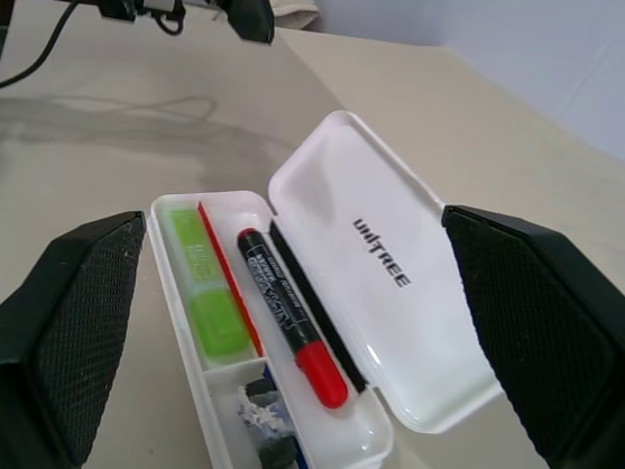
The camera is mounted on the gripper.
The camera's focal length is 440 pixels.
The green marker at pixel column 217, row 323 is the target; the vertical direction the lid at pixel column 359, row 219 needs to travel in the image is down.
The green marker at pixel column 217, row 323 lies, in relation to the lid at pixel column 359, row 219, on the left side of it in the image.
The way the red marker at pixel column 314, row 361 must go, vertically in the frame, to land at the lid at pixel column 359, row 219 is up.
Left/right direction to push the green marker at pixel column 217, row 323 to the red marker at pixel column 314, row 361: right.
